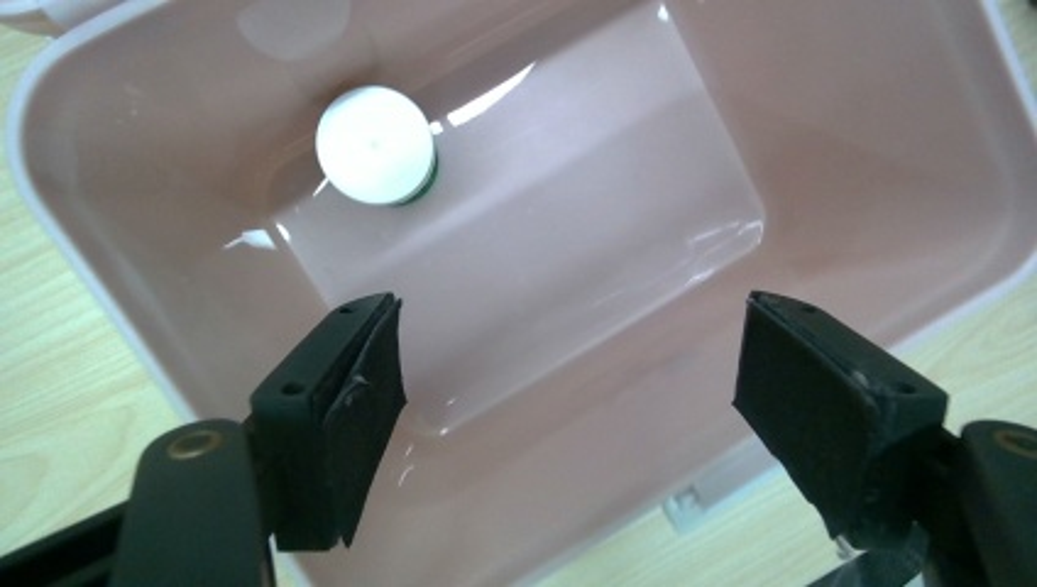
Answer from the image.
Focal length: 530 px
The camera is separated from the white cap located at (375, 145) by 18.4 centimetres.
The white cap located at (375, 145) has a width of 4.0 centimetres.
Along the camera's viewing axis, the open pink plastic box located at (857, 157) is 19.3 centimetres out.
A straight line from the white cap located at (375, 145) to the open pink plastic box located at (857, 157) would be 17.4 centimetres long.
